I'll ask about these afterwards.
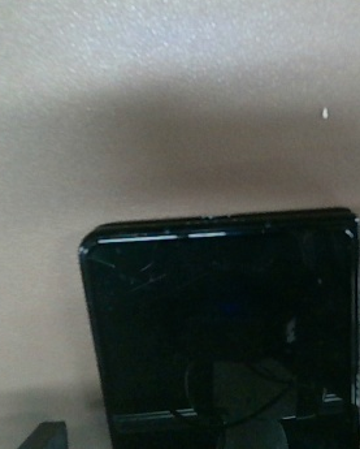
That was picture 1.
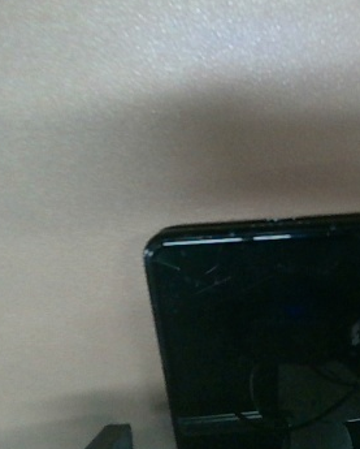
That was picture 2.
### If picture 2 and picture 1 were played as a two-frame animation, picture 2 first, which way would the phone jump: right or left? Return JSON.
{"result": "left"}

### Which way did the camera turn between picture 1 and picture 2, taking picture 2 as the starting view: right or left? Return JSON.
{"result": "right"}

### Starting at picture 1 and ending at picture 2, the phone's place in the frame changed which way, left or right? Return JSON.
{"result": "right"}

